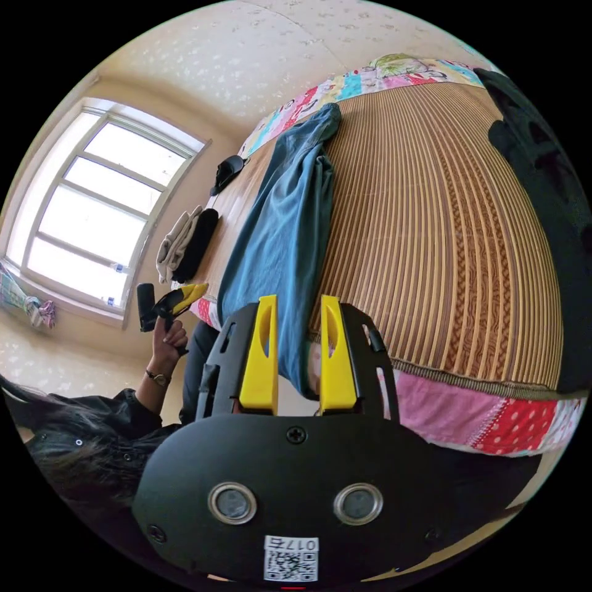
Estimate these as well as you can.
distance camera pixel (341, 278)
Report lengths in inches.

8.4 inches

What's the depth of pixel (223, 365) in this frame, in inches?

2.8 inches

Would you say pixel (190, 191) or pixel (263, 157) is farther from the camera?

pixel (190, 191)

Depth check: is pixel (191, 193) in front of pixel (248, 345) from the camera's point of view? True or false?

false

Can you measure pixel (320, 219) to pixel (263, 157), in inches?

23.8 inches

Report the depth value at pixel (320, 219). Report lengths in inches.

9.4 inches

